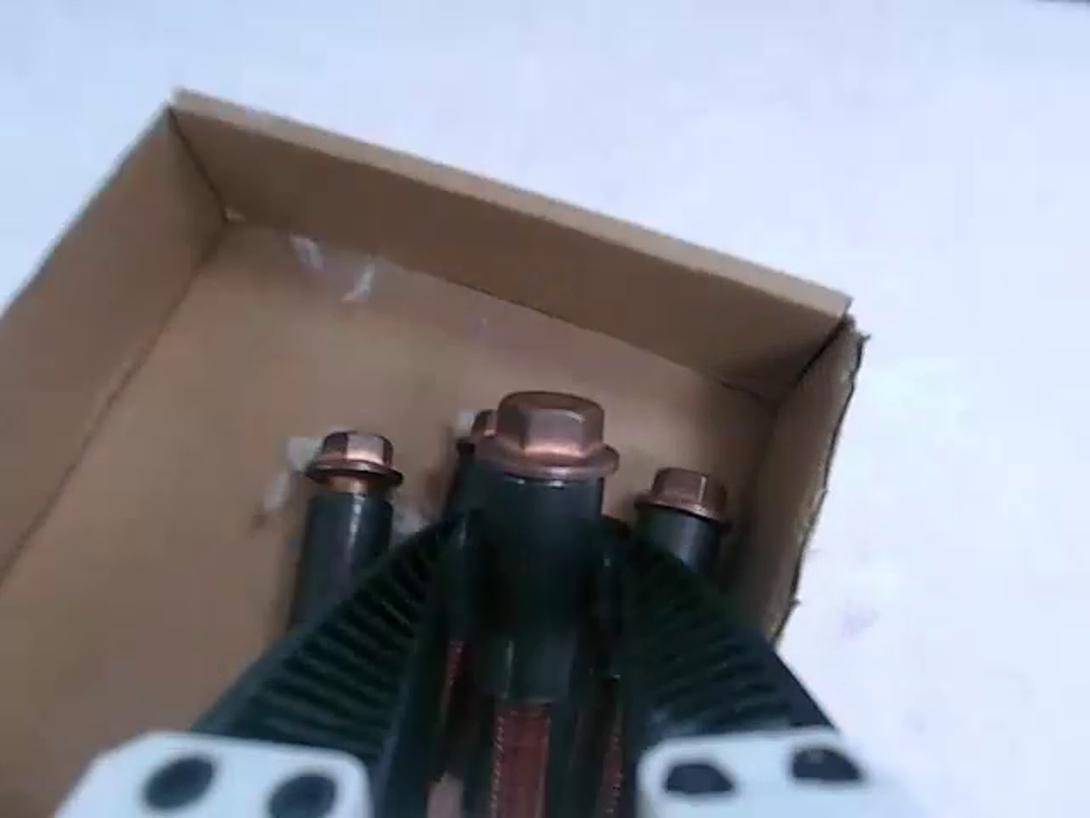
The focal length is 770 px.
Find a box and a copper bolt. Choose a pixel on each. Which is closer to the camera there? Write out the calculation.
Box: pixel (513, 224), depth ≈ 16.7 cm
Copper bolt: pixel (545, 437), depth ≈ 12.1 cm
Depths: 12.1 < 16.7
Answer: copper bolt
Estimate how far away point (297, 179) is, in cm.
18.4
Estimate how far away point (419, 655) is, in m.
0.097
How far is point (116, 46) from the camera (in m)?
0.234
